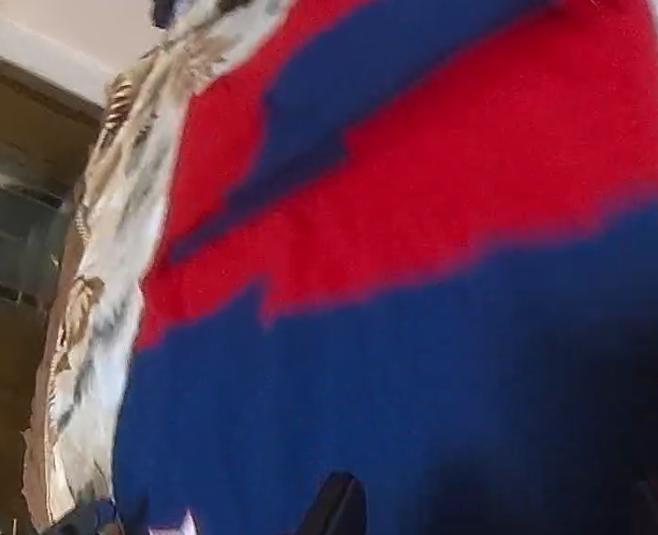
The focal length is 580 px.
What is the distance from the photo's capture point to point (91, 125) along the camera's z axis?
55.88 inches

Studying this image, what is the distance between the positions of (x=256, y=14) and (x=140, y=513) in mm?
510

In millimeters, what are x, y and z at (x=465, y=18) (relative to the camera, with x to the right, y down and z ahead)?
(57, -119, 249)

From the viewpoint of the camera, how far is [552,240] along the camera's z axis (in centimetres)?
16.5

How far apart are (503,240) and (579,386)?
59 mm

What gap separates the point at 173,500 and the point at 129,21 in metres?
1.280

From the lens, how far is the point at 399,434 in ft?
0.611

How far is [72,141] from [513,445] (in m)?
1.494

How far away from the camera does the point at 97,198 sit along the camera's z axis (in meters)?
0.876

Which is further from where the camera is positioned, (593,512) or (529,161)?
(529,161)

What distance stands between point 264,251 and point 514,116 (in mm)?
159

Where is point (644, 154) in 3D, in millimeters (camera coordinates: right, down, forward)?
(91, -36, 150)

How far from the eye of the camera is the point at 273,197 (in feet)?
1.088

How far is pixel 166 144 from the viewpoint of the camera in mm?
642

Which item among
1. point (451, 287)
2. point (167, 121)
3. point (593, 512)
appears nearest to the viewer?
point (593, 512)

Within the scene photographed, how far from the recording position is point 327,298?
0.247 m

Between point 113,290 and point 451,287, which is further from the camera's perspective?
point 113,290

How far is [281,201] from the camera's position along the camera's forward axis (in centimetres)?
32.3

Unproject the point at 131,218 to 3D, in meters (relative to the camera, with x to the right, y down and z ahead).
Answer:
(-0.235, -0.059, 0.645)

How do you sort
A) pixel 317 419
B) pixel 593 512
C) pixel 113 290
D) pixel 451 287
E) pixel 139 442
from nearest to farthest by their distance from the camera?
1. pixel 593 512
2. pixel 451 287
3. pixel 317 419
4. pixel 139 442
5. pixel 113 290

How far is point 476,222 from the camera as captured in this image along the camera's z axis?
7.64 inches

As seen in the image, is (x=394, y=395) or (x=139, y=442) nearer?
(x=394, y=395)

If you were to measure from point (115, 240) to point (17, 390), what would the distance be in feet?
2.298
